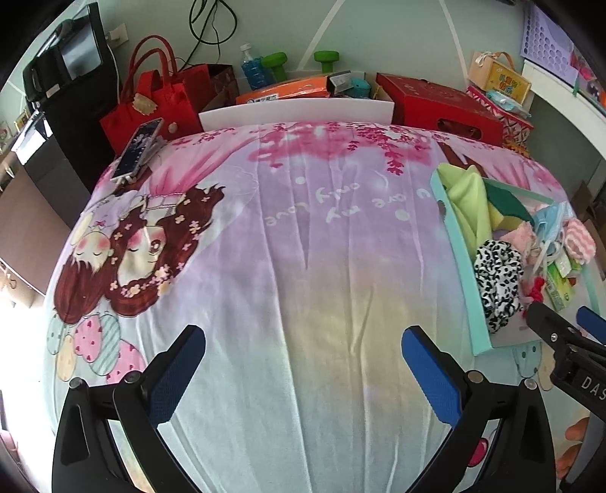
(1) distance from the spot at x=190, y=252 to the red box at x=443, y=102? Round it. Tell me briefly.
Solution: Around 0.62 metres, point to point.
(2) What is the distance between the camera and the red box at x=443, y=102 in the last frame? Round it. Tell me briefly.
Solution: Depth: 0.39 metres.
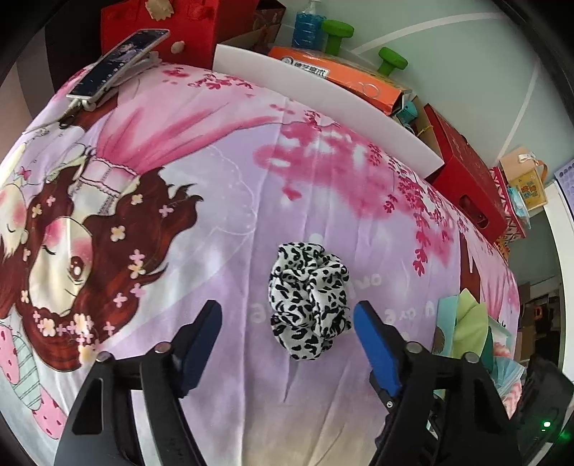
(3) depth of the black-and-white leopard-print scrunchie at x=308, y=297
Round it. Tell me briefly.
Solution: About 0.14 metres from the camera.
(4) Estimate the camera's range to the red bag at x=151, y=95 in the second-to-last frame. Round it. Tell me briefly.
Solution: Somewhere near 0.35 metres.
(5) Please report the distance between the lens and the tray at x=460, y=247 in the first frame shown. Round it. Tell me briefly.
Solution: Depth: 0.20 metres.
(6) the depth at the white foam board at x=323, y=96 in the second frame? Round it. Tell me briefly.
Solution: About 0.26 metres.
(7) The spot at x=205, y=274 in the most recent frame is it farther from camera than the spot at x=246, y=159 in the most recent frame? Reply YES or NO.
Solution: NO
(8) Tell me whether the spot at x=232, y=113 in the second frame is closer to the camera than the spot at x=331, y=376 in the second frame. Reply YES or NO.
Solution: NO
